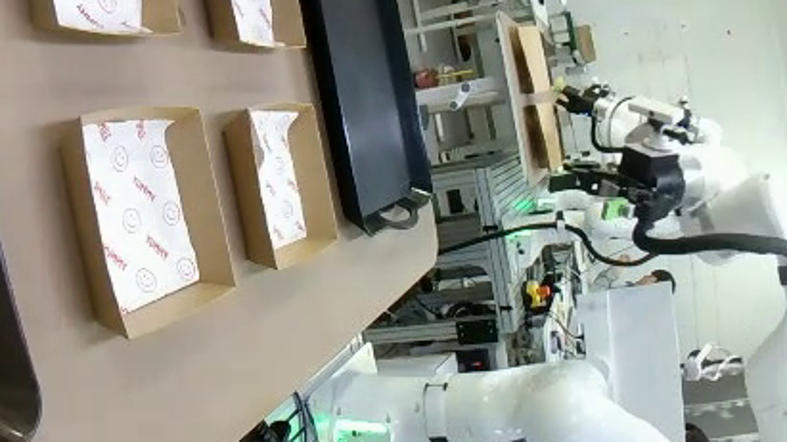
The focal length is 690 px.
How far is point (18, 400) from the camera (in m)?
0.33
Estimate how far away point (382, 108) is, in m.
0.93
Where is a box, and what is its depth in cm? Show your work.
Pixel: (184, 134)
Opposite edges: (127, 110), (169, 322)
Size in pixels = sqrt((169 - 127)**2 + (322 - 110)**2) = 216 px
Real size ~ 15.5 cm
Distance = focal length * real size / size in pixels = 690 * 15.5 / 216 = 49.5 cm
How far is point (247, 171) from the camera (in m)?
0.59
